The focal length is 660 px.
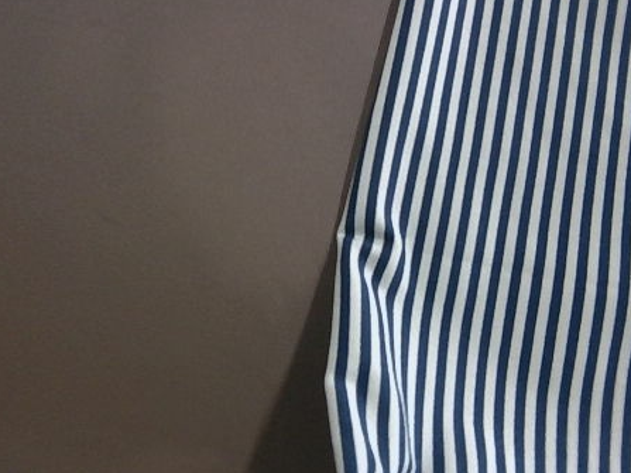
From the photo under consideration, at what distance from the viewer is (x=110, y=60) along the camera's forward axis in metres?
0.216

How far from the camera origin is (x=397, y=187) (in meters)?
0.212

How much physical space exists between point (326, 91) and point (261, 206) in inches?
1.74

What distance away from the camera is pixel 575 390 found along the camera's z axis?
0.695 ft

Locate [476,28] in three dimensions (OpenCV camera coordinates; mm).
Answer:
(54, -70, 220)

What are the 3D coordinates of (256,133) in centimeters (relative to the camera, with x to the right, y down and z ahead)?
(-1.9, -3.4, 21.4)

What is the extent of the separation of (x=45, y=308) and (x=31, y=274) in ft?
0.039

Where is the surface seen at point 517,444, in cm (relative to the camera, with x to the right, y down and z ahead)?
(6.3, 6.5, 20.8)

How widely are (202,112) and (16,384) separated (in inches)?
4.09

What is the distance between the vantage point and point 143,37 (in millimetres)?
217

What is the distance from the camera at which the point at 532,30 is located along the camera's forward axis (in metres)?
0.221

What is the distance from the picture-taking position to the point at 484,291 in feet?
0.692

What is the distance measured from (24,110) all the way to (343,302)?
12.2cm

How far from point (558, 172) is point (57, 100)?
0.166m

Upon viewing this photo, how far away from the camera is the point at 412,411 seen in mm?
204

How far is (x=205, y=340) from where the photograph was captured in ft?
0.680

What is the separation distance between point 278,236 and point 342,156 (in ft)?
0.110

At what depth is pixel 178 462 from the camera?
0.667 ft
